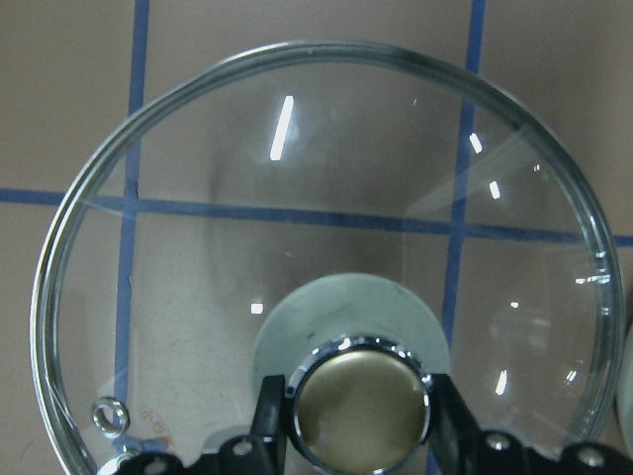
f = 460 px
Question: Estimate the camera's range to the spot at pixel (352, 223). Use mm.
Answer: 335mm

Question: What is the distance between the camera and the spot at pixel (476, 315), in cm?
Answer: 34.4cm

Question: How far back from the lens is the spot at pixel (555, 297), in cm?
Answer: 34.5cm

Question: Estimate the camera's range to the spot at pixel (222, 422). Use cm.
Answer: 34.4cm

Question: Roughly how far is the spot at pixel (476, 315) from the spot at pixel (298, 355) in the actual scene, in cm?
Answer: 22.8cm

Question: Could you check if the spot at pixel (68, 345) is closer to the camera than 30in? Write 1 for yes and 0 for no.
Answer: 1

